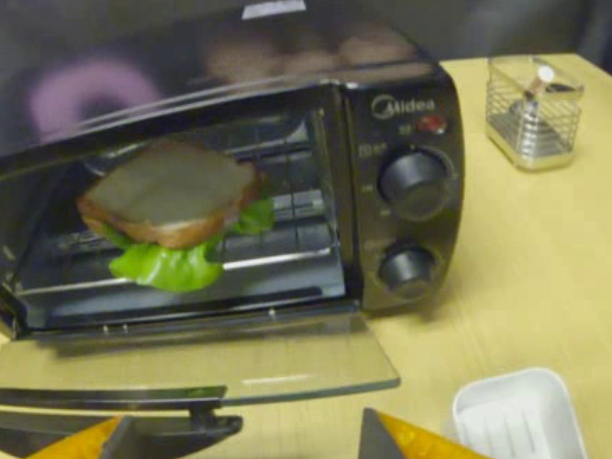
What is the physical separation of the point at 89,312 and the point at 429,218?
248 mm

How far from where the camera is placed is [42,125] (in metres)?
0.205

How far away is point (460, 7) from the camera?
60.7 cm

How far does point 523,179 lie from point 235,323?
12.89 inches

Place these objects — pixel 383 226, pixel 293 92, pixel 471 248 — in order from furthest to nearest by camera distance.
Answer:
pixel 471 248 → pixel 383 226 → pixel 293 92

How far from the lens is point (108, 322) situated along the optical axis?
0.300m

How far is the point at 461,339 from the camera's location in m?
0.299

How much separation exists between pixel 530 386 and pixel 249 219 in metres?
0.207

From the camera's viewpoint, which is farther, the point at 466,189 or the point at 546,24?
the point at 546,24

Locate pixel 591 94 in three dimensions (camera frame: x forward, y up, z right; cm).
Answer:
(56.5, 23.7, 44.1)

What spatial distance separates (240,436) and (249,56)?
258 millimetres

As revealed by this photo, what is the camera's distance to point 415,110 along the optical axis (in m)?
0.190

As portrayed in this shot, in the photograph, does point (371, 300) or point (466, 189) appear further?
point (466, 189)

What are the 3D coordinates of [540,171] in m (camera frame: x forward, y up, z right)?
(0.435, 0.073, 0.250)

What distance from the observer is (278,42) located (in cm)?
24.0

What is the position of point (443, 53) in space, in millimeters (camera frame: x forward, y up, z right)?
(670, 329, 231)

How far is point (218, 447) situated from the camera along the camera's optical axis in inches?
9.89

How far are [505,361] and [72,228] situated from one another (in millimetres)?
363

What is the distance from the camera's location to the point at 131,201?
0.909 ft

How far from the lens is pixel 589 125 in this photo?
502 mm

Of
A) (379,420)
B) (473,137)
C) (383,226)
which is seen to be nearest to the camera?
(379,420)

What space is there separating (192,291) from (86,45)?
56.4 centimetres
